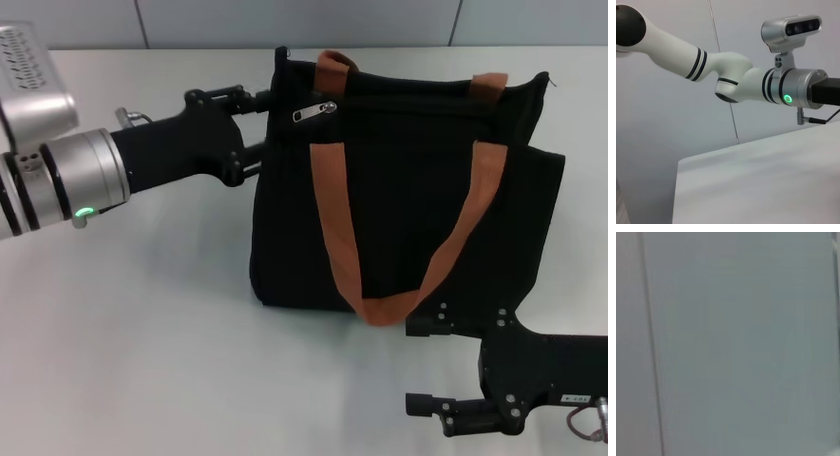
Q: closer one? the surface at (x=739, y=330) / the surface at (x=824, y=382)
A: the surface at (x=739, y=330)
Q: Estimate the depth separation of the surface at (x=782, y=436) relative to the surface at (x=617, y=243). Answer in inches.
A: about 8.9 inches
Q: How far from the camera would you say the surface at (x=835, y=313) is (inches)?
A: about 32.8 inches
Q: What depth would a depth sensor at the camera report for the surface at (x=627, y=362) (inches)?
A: about 19.5 inches
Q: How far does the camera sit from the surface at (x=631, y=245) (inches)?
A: about 19.7 inches
